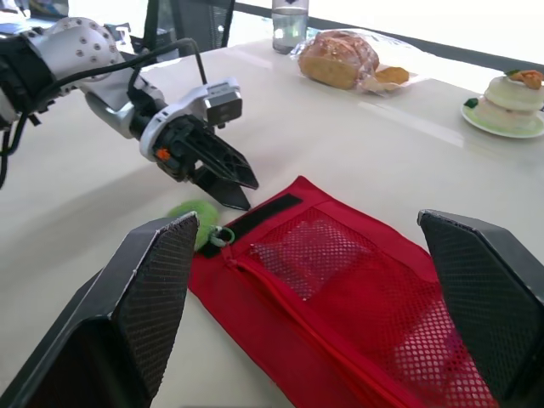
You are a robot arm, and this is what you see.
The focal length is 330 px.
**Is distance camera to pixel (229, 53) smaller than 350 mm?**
no

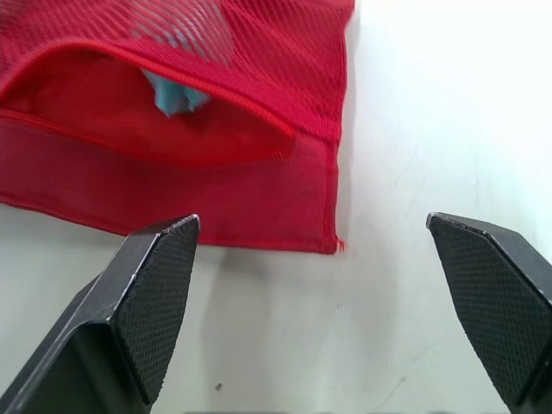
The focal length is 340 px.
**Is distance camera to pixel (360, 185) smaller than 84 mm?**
no

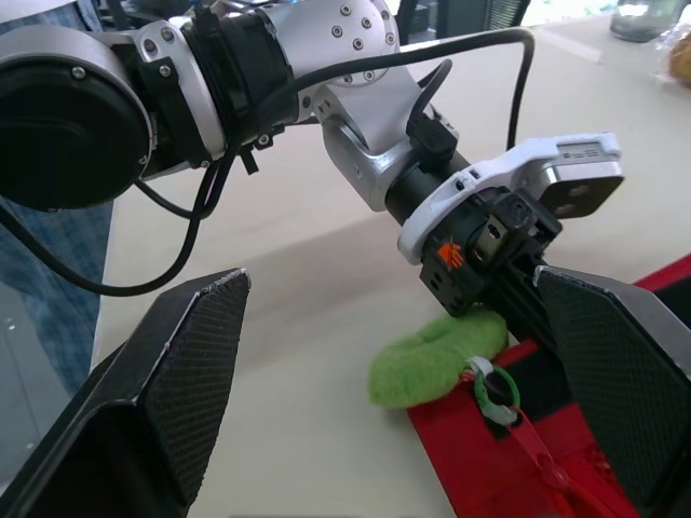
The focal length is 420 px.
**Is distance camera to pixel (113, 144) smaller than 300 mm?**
yes

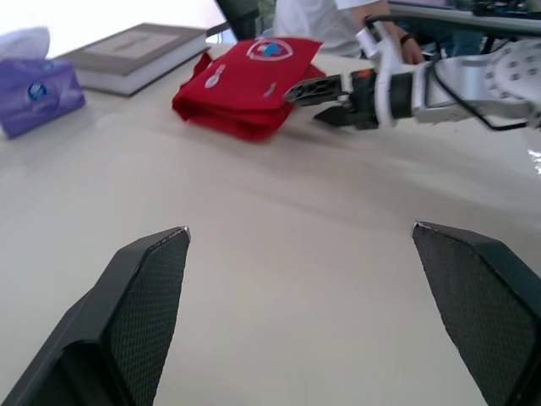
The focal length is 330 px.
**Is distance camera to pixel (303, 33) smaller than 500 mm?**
no

